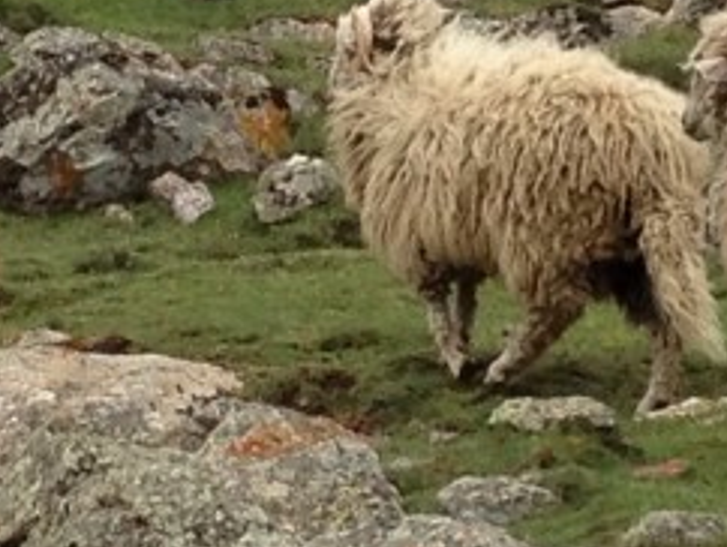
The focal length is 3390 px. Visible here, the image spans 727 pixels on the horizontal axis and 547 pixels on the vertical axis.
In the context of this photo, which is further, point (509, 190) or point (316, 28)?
point (316, 28)

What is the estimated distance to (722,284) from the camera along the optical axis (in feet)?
78.5

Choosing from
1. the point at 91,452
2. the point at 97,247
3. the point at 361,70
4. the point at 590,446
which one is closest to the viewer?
the point at 91,452

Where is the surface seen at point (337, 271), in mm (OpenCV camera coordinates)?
(-189, -11, 25216)

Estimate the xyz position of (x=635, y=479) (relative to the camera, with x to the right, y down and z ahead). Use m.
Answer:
(1.43, 1.08, 17.79)

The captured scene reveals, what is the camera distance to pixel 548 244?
2067 centimetres

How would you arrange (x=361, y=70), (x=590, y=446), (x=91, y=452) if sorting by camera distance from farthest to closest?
(x=361, y=70), (x=590, y=446), (x=91, y=452)

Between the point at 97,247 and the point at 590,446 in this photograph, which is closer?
the point at 590,446

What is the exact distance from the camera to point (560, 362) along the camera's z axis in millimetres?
21934

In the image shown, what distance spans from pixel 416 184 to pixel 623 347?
6.31ft

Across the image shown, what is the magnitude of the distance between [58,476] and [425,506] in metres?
3.70

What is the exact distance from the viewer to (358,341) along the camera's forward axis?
22.7 meters

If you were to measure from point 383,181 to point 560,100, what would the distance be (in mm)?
1761

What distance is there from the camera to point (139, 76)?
95.8 ft

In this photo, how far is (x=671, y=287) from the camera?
800 inches

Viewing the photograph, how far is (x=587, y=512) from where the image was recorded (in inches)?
671

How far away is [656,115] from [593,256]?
3.09ft

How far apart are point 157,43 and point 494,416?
1385 centimetres

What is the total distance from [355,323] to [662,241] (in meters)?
3.45

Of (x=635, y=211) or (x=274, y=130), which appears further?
(x=274, y=130)

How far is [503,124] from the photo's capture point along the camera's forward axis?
20963 millimetres

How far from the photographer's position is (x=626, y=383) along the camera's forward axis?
21.4 meters

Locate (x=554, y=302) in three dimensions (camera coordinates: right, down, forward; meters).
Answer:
(1.17, 0.17, 20.78)
